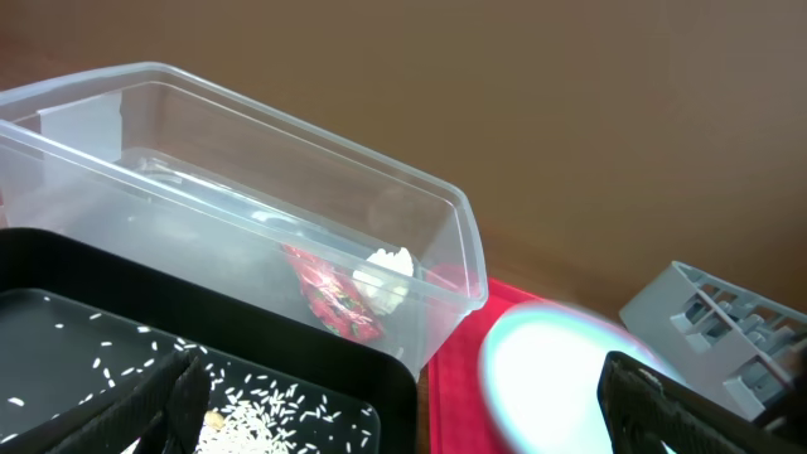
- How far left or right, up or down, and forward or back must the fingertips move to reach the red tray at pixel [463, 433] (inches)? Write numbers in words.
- Right: two inches, then down: eight inches, then forward: five inches.
